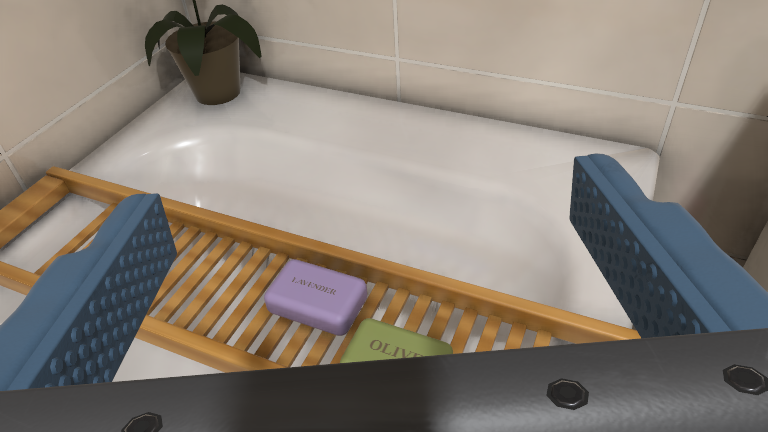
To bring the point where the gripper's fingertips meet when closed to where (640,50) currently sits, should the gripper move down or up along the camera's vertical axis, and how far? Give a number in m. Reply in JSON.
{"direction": "up", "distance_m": 0.175}

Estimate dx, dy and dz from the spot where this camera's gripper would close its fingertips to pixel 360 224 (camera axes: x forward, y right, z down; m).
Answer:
(0.573, -0.025, 0.013)

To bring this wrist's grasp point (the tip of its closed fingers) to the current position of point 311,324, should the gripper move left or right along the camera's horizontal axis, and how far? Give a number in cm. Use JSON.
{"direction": "left", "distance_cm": 5.9}

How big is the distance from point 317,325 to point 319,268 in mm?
55

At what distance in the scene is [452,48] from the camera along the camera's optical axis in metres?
0.727

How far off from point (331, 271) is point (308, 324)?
0.052m

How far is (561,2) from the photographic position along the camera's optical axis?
2.093 ft

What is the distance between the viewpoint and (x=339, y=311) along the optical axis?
504 millimetres

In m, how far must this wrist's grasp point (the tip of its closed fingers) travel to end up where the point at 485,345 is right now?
0.368

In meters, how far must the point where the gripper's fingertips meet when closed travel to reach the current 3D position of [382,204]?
0.560

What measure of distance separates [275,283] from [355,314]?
77 millimetres

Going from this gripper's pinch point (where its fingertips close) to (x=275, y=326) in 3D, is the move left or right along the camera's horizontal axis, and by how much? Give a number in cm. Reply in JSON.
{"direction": "left", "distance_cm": 9.3}

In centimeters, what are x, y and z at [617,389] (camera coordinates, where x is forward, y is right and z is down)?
(6.9, 2.7, 2.0)

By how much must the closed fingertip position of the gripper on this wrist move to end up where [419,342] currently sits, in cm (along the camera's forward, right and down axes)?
(31.2, 3.3, 10.4)

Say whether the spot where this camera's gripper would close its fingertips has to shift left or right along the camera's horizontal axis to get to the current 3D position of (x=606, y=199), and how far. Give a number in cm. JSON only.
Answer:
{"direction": "right", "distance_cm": 5.5}

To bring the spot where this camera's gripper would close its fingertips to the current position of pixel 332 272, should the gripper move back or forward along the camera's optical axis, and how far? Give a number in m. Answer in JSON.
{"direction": "forward", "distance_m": 0.373}

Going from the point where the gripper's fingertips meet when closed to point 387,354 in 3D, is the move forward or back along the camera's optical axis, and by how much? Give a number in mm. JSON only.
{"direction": "forward", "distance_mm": 305}

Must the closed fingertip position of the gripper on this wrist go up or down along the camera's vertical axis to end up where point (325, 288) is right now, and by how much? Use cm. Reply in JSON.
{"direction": "down", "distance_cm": 6.7}

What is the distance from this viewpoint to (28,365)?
0.102 m

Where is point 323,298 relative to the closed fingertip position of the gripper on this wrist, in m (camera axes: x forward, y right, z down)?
(0.351, -0.048, 0.074)
